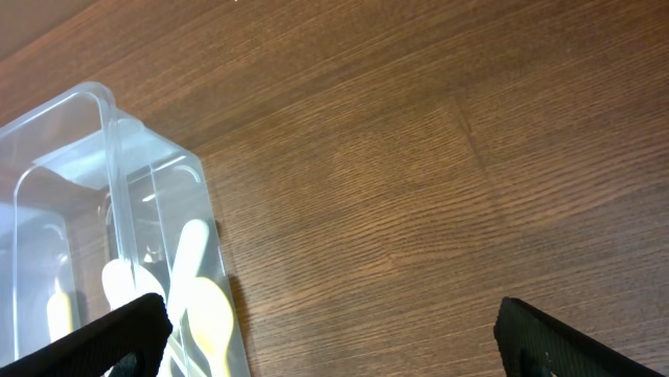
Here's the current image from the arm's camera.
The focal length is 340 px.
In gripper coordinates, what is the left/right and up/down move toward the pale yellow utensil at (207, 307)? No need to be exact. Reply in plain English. In the tool frame, pointing the fingers straight at the pale yellow utensil at (207, 307) calls for a shift of 9 centimeters left and 10 centimeters down.
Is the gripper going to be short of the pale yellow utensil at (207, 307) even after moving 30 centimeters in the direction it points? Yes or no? no
